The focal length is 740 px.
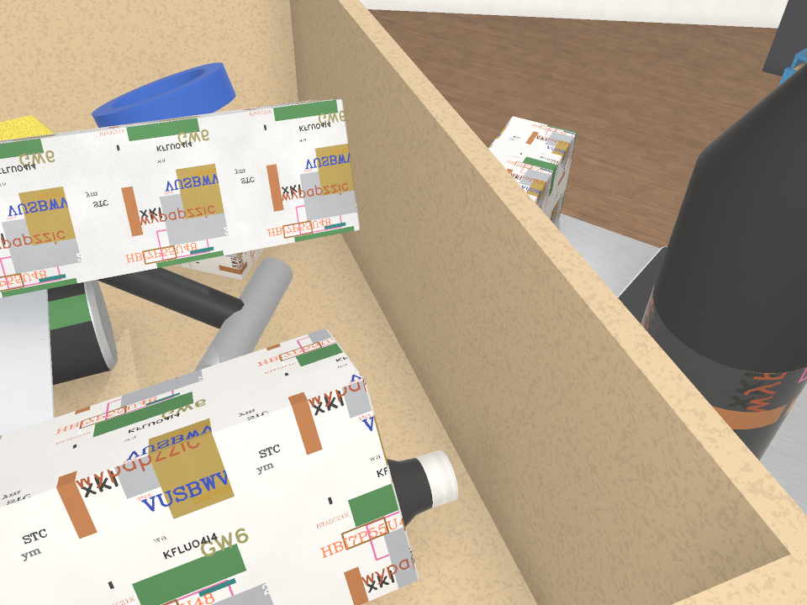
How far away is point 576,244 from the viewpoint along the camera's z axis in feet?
2.19

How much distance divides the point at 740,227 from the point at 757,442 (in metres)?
0.14

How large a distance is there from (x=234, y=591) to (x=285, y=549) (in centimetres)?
2.4

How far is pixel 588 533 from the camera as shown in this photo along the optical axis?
341mm

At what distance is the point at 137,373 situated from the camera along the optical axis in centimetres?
54.6

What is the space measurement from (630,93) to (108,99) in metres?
2.50

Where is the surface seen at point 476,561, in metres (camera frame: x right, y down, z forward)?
(0.043, 0.155, 0.444)

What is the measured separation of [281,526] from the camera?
283mm

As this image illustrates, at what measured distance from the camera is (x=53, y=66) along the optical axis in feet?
1.98

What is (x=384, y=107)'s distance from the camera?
468 mm

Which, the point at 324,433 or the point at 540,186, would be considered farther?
the point at 540,186

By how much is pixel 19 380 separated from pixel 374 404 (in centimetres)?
23.9

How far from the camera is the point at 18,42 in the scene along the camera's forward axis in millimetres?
581

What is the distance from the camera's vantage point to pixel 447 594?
43.0 centimetres

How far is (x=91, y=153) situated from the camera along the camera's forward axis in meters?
0.35

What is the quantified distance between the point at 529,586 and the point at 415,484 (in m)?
0.09

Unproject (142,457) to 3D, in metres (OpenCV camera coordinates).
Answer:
(-0.091, 0.054, 0.259)

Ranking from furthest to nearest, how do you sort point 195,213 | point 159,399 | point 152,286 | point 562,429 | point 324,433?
1. point 152,286
2. point 195,213
3. point 562,429
4. point 159,399
5. point 324,433

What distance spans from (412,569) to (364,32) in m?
0.33

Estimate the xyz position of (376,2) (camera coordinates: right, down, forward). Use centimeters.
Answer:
(-12.1, -132.6, 328.6)

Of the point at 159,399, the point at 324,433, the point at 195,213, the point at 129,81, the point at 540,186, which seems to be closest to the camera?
the point at 324,433

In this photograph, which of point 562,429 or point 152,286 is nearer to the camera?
point 562,429

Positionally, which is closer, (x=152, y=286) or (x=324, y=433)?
(x=324, y=433)
